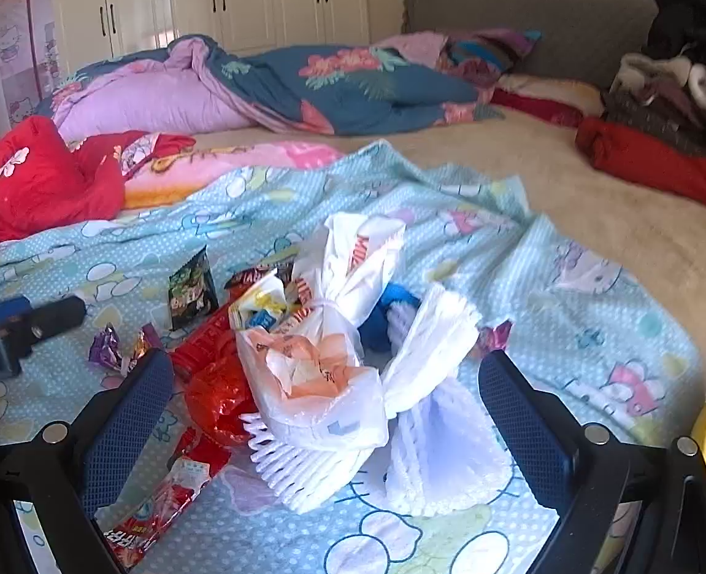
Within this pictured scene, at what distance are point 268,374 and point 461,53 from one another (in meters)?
1.62

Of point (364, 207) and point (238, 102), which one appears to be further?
point (238, 102)

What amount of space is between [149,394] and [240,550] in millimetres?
117

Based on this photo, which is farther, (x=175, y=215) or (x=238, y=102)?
(x=238, y=102)

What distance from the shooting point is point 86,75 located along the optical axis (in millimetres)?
823

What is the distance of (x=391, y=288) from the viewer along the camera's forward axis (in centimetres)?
27.2

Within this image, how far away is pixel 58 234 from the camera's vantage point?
0.39 metres

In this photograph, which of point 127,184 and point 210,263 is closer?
point 210,263

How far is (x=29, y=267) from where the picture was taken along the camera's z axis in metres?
0.35

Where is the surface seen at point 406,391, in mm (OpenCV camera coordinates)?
(27, 52, 182)

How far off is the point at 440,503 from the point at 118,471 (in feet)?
0.46

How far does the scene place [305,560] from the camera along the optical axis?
5.81 inches

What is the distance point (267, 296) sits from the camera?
226 millimetres

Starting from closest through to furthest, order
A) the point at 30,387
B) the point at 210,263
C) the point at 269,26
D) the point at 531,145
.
the point at 30,387, the point at 210,263, the point at 531,145, the point at 269,26

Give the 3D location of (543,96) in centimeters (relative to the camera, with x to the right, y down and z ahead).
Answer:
(67.2, -63.3, 105.7)

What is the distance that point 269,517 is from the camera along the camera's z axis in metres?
0.16

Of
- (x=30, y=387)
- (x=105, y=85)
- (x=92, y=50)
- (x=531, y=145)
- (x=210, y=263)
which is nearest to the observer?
(x=30, y=387)

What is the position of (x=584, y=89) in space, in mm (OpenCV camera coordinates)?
(851, -673, 1023)

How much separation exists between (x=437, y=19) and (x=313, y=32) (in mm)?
1183

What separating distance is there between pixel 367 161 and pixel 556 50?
4.145 feet

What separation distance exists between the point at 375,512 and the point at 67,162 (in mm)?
659

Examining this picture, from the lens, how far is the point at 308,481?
16.7 centimetres

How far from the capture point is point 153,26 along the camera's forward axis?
1828mm
